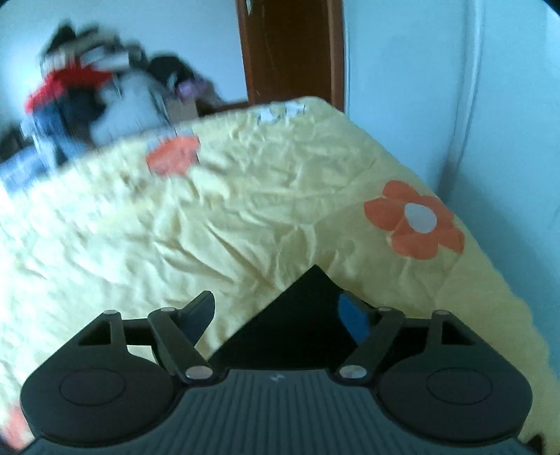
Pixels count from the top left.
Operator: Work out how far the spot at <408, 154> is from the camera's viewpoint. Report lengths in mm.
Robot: Its depth is about 679mm.
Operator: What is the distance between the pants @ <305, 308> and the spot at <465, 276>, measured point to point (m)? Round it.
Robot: 0.13m or so.
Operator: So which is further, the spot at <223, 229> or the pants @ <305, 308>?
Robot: The spot at <223, 229> is further.
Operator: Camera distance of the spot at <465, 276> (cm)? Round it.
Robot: Depth: 16cm.
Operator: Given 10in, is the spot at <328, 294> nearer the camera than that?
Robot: yes
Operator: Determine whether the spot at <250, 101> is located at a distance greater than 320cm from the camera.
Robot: no
